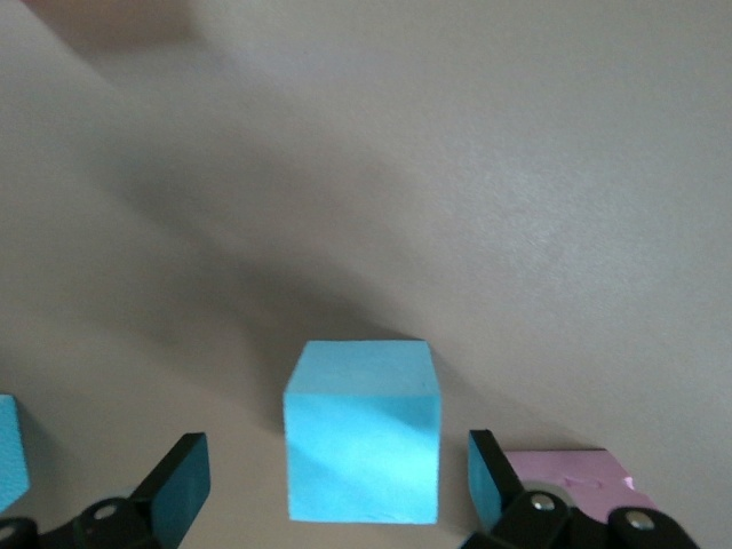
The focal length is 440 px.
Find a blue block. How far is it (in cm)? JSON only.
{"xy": [361, 399], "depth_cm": 16.9}
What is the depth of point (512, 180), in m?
0.21
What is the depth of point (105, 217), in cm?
21.8
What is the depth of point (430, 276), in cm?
21.7
